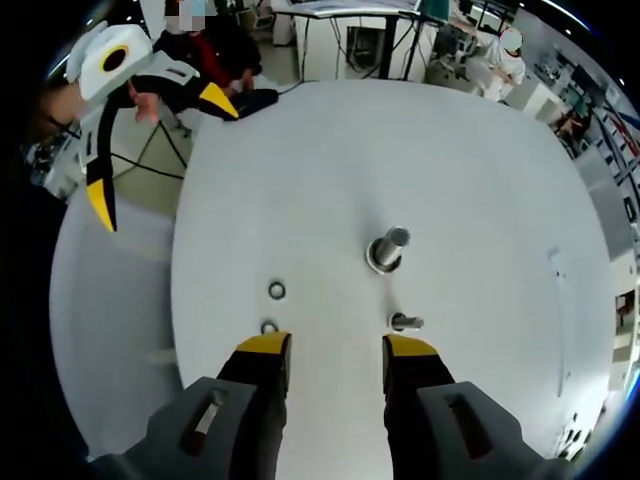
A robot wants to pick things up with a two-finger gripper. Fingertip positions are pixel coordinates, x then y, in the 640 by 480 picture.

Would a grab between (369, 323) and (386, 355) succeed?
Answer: No

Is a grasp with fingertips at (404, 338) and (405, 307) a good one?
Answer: Yes

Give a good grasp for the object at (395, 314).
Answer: [[397, 306], [414, 337]]

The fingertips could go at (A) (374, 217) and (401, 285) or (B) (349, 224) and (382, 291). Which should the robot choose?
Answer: A

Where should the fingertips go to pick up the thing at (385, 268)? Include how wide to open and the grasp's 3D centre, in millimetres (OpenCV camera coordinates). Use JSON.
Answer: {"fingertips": [[369, 230], [407, 270]], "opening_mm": 50, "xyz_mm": [54, 5, 184]}

